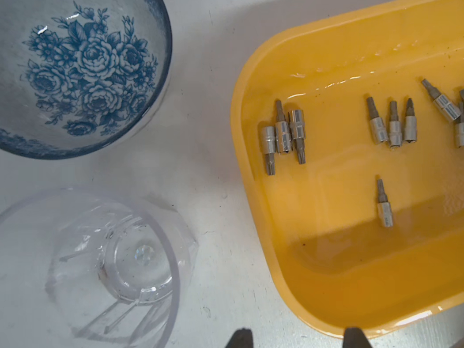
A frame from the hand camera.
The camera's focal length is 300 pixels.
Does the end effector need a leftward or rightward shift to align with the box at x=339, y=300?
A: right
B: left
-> A
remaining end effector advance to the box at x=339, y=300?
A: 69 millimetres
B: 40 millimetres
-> A
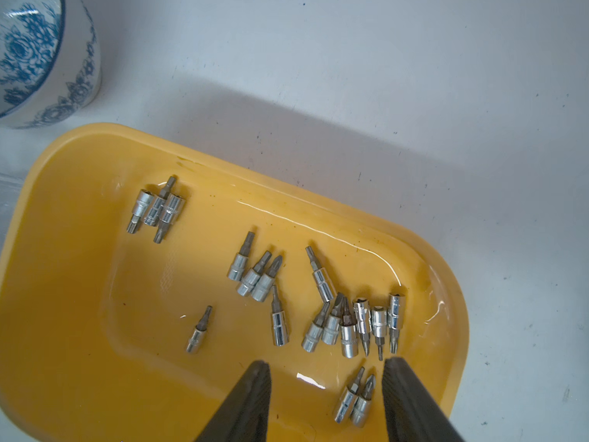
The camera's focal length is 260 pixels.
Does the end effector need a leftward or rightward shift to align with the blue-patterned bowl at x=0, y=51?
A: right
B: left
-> B
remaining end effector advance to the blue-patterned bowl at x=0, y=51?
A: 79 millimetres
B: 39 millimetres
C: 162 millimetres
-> C
